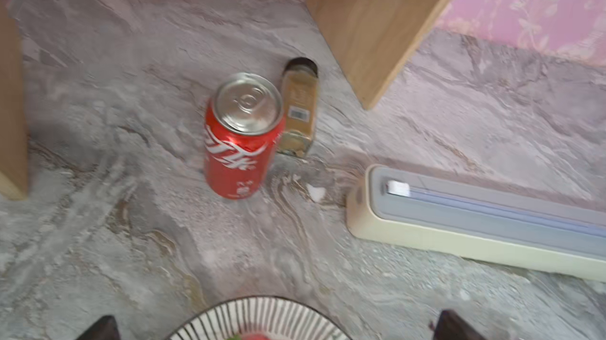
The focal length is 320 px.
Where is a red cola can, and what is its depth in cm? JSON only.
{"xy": [243, 135], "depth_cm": 23.5}
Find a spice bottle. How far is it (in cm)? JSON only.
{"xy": [298, 107], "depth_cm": 34.3}
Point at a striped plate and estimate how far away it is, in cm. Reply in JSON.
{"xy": [270, 311], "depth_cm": 25.2}
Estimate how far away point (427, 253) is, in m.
0.343
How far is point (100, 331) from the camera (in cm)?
8.6
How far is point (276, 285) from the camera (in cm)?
29.8
